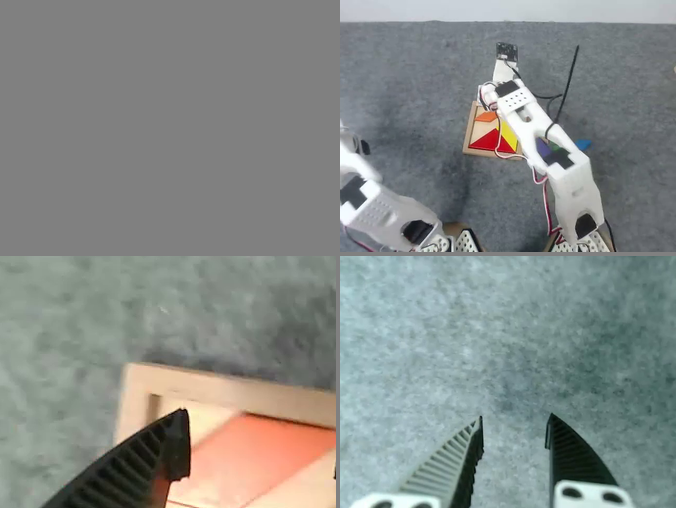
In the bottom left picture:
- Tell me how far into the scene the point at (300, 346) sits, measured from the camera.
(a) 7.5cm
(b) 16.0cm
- b
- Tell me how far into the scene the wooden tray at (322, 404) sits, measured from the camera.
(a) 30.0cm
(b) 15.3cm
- b
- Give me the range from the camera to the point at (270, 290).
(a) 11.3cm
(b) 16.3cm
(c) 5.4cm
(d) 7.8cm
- b
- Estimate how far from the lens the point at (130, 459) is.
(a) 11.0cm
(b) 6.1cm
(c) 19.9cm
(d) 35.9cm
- a
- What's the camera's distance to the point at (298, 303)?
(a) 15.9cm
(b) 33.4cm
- a
